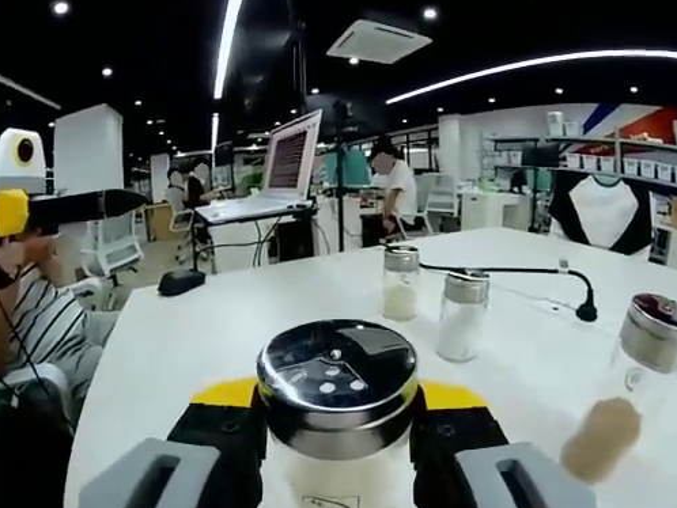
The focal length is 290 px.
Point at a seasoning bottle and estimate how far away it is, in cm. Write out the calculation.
Location: (400, 257)
Edge pixels: (401, 246), (401, 319)
Apparent span = 319 - 246 = 73 px
Physical span: about 9.2 cm
Depth = focal length * physical span / apparent span = 290 * 9.2 / 73 = 36.5 cm
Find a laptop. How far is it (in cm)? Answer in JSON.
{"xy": [284, 178], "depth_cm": 78.8}
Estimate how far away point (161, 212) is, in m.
4.351
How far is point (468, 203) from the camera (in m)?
3.079
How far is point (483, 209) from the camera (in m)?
2.931
